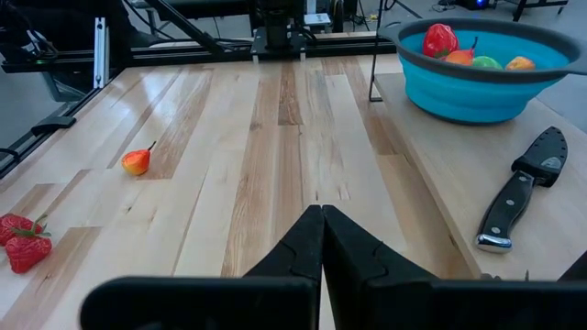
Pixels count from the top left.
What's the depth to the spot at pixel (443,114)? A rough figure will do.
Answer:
approximately 0.35 metres
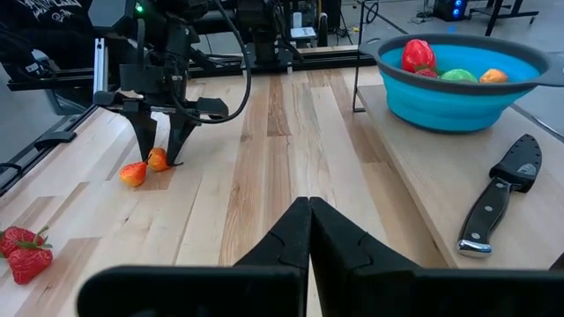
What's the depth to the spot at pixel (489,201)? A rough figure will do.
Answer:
approximately 0.25 metres
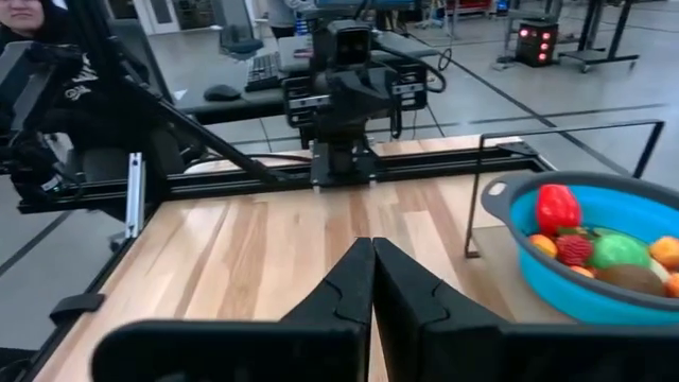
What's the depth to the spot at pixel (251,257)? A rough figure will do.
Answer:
approximately 0.52 metres
